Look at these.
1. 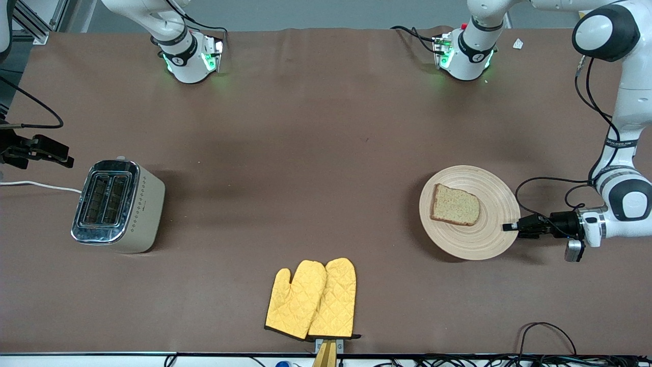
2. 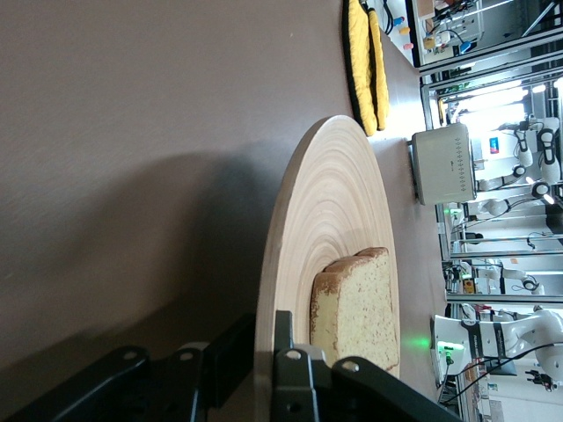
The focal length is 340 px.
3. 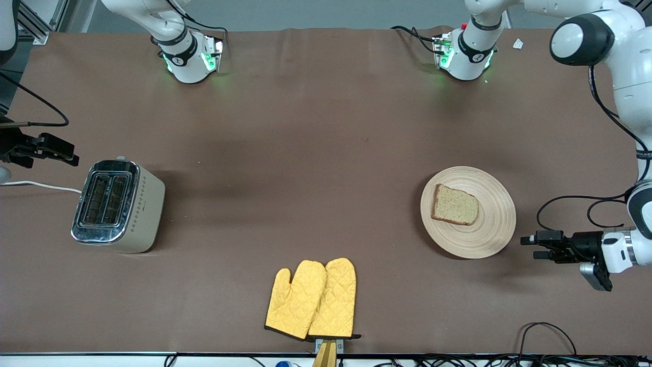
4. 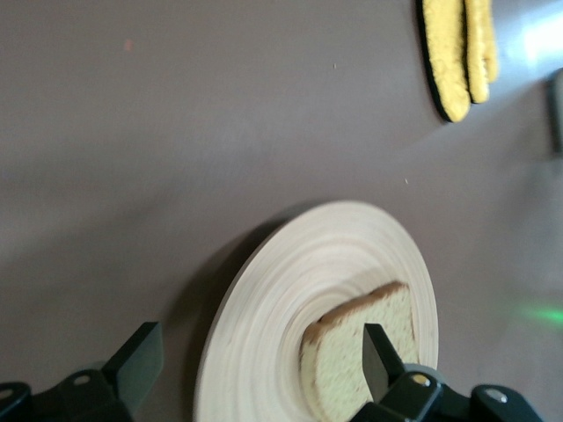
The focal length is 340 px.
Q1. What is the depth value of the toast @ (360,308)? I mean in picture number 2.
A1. 26.4 centimeters.

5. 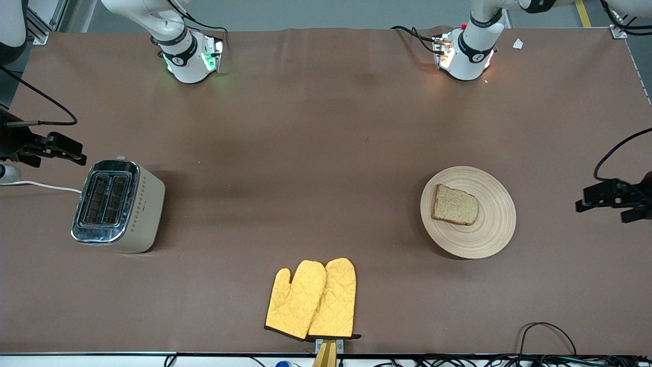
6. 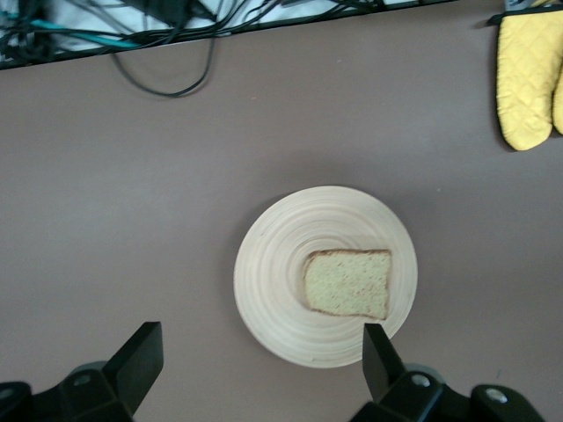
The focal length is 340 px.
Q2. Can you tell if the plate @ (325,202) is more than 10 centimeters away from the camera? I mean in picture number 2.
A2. Yes.

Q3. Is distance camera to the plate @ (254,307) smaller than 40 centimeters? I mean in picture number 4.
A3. Yes.

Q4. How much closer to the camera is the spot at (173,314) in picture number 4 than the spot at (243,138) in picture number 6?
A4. 30.7 centimeters.

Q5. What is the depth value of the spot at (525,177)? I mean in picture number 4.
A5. 76.5 centimeters.

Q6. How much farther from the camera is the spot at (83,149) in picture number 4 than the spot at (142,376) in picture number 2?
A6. 11.4 centimeters.

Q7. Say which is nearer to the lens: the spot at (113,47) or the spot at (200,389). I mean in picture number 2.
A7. The spot at (200,389).

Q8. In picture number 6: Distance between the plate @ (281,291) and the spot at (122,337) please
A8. 27.9 centimeters.

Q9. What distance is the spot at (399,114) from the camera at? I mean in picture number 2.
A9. 102.2 centimeters.

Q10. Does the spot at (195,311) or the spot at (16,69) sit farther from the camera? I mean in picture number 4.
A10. The spot at (195,311).

